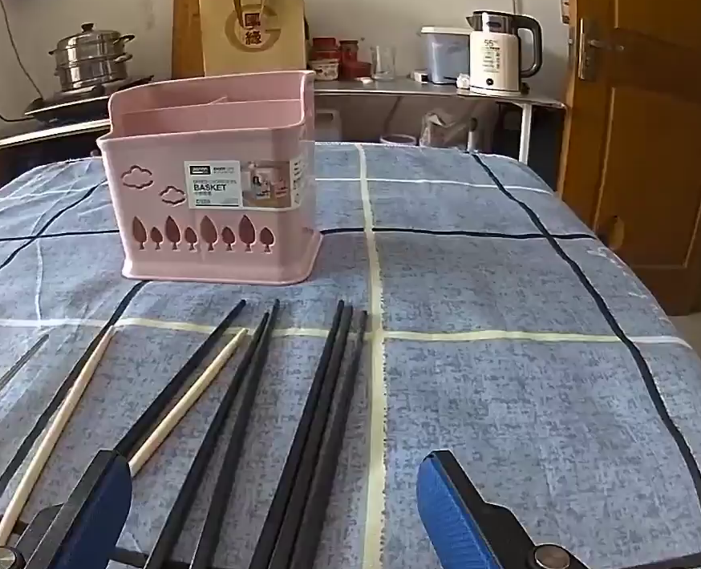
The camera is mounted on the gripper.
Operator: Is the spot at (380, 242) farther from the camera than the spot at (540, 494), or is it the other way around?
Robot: spot at (380, 242)
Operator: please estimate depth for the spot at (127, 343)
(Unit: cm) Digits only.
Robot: 27.3
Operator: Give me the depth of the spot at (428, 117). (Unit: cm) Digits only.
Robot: 150.5
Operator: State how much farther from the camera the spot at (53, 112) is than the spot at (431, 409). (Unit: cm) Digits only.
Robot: 101.3
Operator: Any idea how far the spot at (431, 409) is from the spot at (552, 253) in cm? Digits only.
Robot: 22.1
